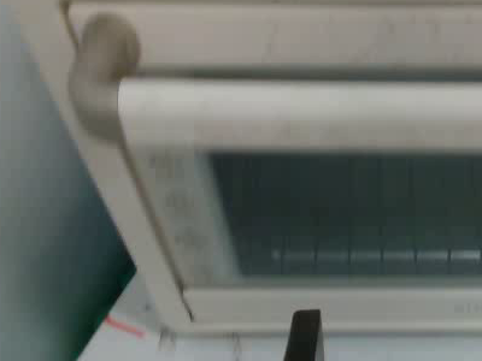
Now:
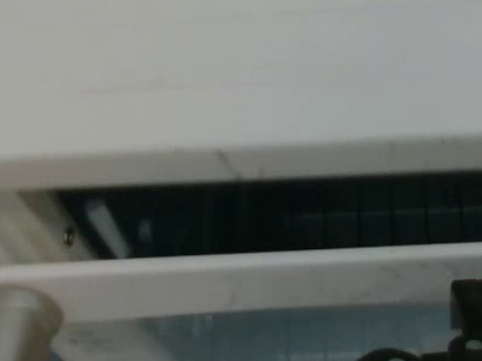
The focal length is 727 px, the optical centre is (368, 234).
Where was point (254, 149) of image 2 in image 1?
out of view
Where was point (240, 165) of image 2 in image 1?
out of view
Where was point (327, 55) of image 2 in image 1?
out of view
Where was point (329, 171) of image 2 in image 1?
out of view
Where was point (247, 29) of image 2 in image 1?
out of view
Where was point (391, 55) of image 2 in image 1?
out of view
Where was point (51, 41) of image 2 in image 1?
out of view
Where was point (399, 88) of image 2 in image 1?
out of view
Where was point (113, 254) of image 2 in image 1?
hidden
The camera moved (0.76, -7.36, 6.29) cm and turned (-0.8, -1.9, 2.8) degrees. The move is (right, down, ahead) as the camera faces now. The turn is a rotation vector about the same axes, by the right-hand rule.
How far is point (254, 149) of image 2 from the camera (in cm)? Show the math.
Match in image 1: out of view, so can't triangulate
Depth by eye ~ 19.5 cm
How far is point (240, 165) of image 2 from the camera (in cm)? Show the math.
Match in image 1: out of view, so can't triangulate
Depth by eye ~ 20.0 cm
